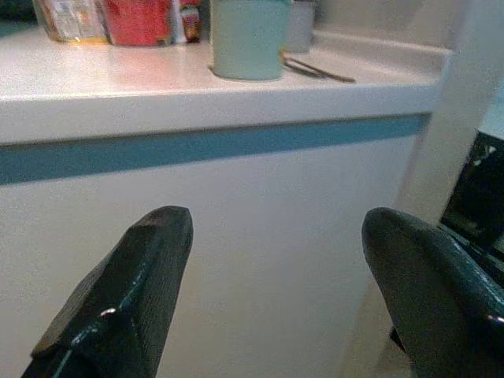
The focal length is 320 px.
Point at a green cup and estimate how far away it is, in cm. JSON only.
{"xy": [248, 40], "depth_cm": 31.8}
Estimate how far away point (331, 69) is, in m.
0.43
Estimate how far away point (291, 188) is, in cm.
40.6
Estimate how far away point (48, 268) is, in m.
0.34
